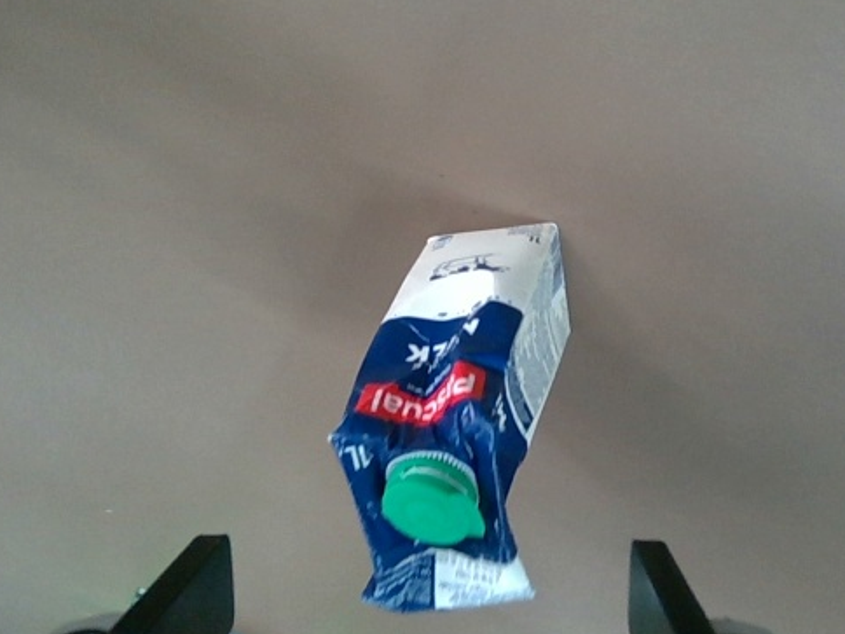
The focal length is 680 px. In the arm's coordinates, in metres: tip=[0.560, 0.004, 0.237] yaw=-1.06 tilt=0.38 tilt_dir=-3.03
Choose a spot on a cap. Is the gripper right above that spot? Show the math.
Cap: at (430, 503)
Going straight down, the gripper lands at: (479, 398)
Gap right in the picture ≈ -0.012 m
Gap up in the picture ≈ -0.023 m
Picture right, in the arm's axes = (cos(yaw), sin(yaw)) = (cos(-1.06), sin(-1.06)) = (0.489, -0.872)
Picture up, in the arm's axes = (-sin(yaw), cos(yaw)) = (0.872, 0.489)
Move = gap right · picture right + gap up · picture up = -0.012 · (0.489, -0.872) + (-0.023) · (0.872, 0.489) = (-0.026, -0.001) m
New position = tip + move = (0.560, 0.004) + (-0.026, -0.001) = (0.534, 0.003) m
Length of the move = √((-0.026)² + (-0.001)²) = 0.026 m
Lined up (within 0.02 m)? 0.026 ≥ 0.02, so no
